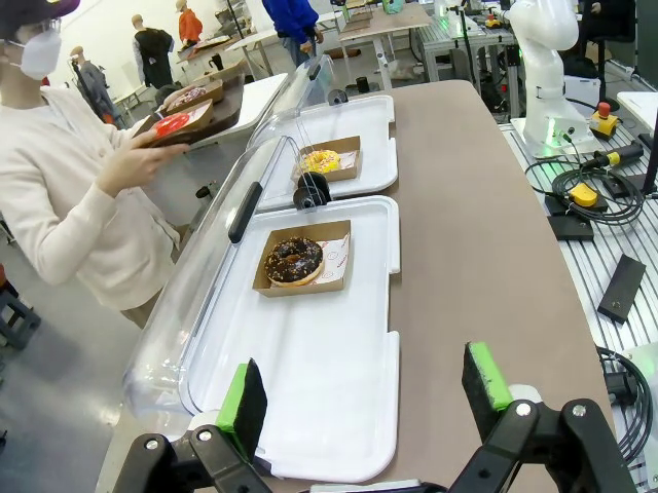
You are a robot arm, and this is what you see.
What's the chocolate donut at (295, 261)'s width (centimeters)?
9.1 cm.

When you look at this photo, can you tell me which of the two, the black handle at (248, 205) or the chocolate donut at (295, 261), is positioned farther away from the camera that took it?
The chocolate donut.

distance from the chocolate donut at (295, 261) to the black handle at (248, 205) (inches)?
7.2 in.

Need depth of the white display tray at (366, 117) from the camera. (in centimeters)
91.3 cm.

